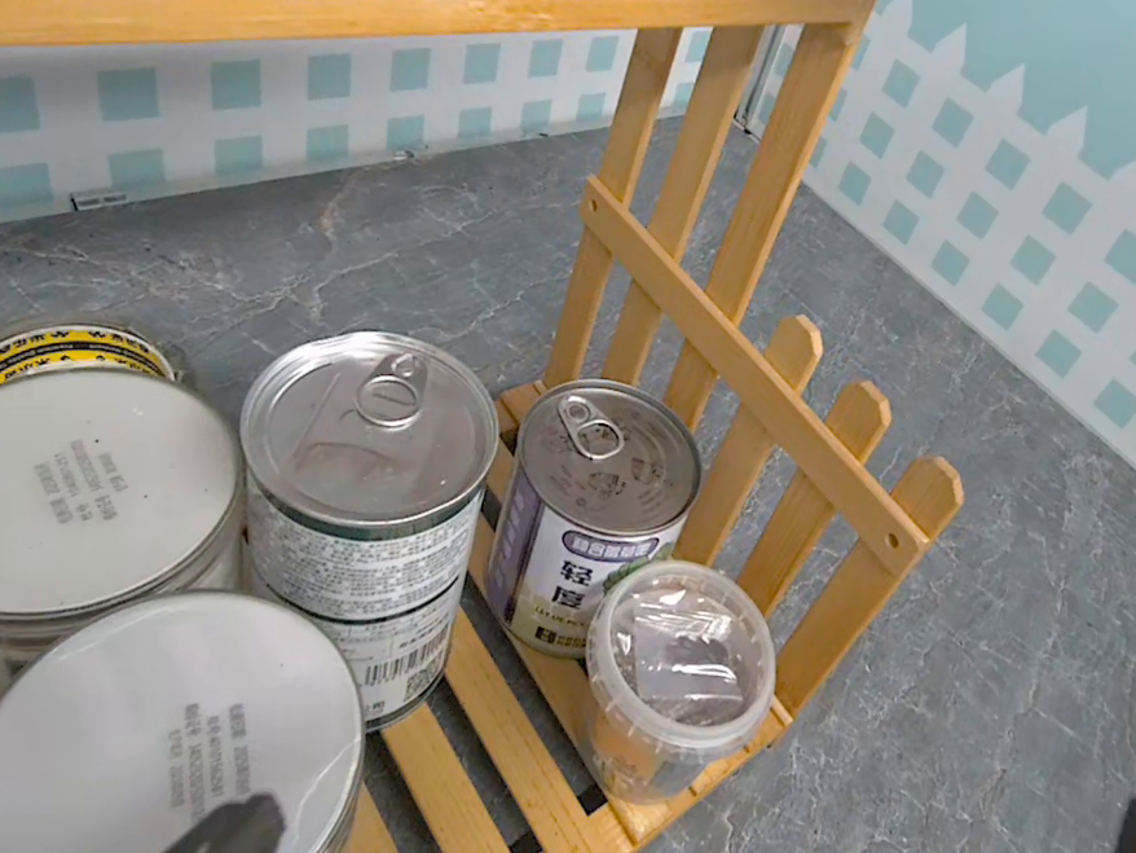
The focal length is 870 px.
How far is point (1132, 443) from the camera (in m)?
0.712
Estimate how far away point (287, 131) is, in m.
0.590
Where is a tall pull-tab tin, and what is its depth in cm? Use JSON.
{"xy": [368, 435], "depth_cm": 26.8}
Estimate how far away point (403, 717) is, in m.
0.328
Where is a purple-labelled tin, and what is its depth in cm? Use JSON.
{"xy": [603, 501], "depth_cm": 32.8}
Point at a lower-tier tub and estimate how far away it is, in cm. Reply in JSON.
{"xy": [676, 664], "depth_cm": 31.1}
